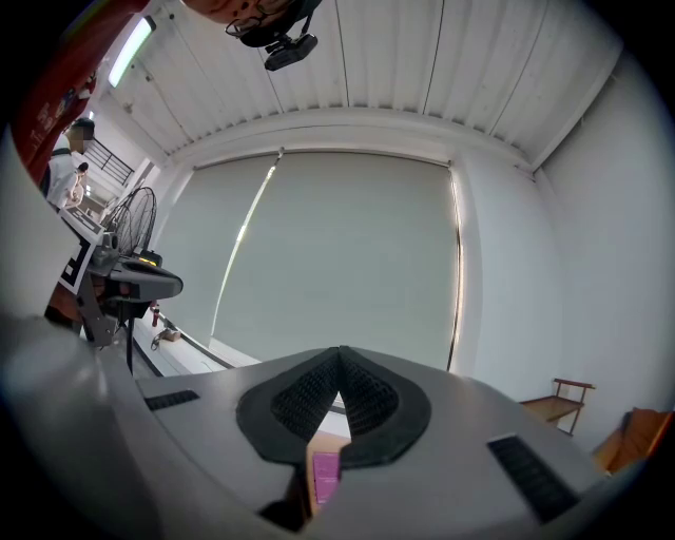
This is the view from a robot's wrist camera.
the spot at pixel <481, 345> depth from viewpoint: 63.9 centimetres
the spot at pixel <292, 178> distance to camera: 134.9 centimetres
distance camera to the spot at pixel <436, 219>: 107.8 centimetres
depth of the spot at pixel <245, 320>: 103.6 centimetres
distant one of the spot at pixel <357, 181>, the spot at pixel <323, 341>: The spot at pixel <357, 181>
the spot at pixel <323, 341> distance from the spot at pixel <245, 320>: 60.7 centimetres
the spot at pixel <478, 344> observed depth: 66.1 centimetres
